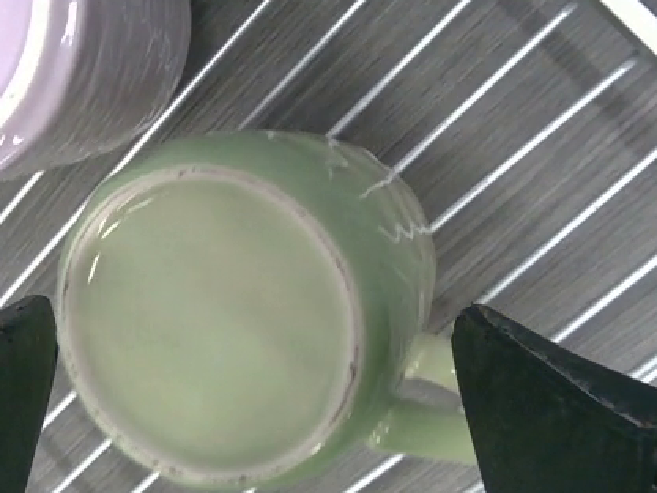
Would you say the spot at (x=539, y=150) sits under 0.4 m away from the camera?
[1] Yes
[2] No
[1] Yes
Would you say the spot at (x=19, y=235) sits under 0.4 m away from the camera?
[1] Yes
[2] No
[1] Yes
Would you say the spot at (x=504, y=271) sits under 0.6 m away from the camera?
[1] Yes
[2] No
[1] Yes
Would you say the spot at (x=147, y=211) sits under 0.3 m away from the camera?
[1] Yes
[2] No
[1] Yes
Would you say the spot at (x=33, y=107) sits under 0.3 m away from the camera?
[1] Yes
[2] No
[1] Yes
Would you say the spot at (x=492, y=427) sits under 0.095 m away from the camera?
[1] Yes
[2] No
[2] No
